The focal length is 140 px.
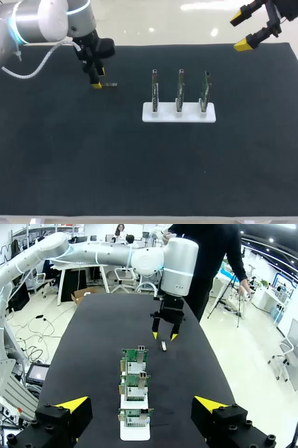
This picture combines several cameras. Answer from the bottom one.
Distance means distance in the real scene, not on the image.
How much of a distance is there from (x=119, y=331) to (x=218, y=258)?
850mm

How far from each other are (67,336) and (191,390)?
551 mm

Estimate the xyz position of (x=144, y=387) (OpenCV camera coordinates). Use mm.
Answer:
(-11, 117, 304)

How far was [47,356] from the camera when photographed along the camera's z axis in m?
1.311

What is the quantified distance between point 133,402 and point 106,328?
367 mm

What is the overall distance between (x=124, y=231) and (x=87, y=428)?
17.745ft

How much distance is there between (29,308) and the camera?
2.053 meters

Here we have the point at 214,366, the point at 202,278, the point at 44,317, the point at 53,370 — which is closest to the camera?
the point at 53,370

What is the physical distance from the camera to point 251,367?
5.230ft

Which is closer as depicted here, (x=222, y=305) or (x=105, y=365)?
(x=105, y=365)

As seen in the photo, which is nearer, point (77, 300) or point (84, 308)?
point (84, 308)

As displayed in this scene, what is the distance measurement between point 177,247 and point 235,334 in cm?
231.6

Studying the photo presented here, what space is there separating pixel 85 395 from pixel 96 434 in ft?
0.432

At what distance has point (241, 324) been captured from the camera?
96.89 inches

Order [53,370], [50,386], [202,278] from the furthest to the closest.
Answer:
[202,278] → [53,370] → [50,386]

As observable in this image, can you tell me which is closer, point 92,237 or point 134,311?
point 134,311

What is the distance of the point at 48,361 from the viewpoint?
126.3cm

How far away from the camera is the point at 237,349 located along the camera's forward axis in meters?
1.843

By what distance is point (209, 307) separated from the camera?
2.725m

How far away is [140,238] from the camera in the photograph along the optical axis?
4293 mm

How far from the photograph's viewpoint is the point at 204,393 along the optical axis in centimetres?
41.6

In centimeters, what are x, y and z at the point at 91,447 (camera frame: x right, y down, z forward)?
(-15.0, 28.6, 25.5)

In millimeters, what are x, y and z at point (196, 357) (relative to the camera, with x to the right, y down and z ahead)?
(190, 84, 535)
